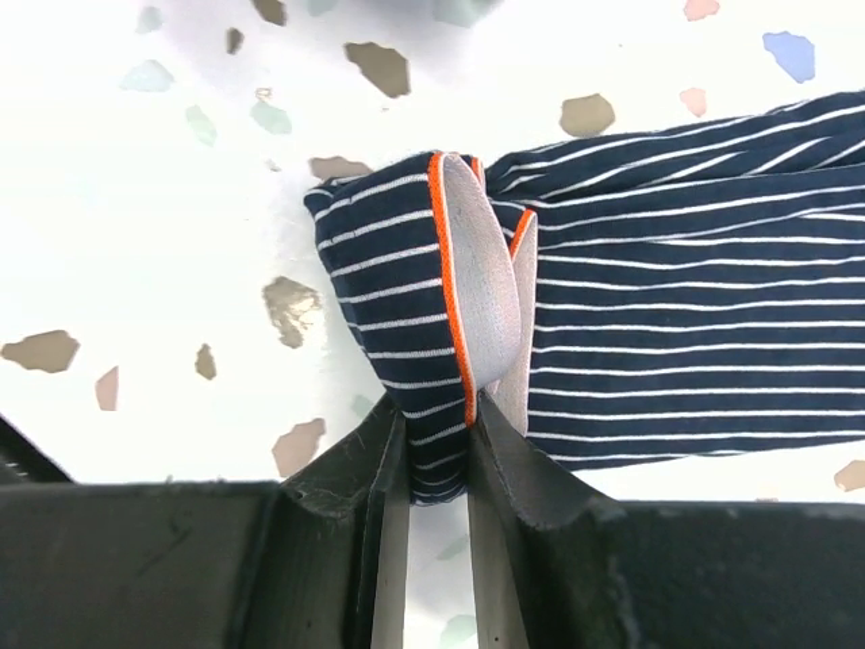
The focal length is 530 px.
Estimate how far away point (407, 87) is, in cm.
14.1
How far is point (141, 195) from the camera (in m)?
0.140
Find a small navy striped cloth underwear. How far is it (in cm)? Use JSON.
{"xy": [650, 294], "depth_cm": 14.7}
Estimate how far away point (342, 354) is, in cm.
15.2
